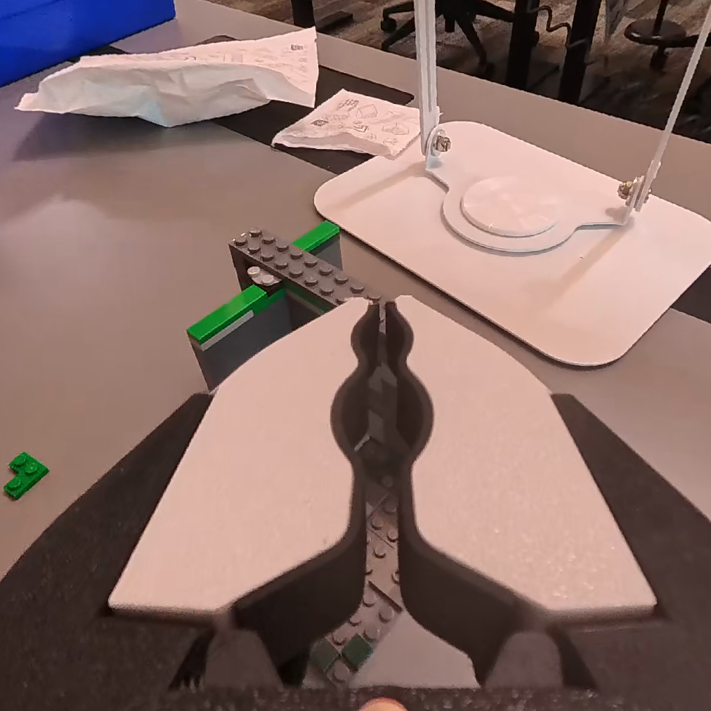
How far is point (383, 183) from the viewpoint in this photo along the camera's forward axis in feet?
1.276

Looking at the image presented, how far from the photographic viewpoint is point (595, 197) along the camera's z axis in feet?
1.183

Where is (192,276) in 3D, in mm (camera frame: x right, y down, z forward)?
(-95, -49, 340)

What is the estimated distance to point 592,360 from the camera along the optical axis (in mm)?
275

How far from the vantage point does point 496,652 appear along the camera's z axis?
0.230ft

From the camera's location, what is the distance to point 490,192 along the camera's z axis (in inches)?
14.22

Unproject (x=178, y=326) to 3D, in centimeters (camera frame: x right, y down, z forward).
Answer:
(-9.4, -1.8, 31.2)

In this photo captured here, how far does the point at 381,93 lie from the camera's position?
1.609 feet

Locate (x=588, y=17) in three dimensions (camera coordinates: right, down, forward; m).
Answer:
(0.712, -1.036, 1.646)

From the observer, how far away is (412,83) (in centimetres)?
50.1

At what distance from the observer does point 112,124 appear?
0.472 metres

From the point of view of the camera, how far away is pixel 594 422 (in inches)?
3.50
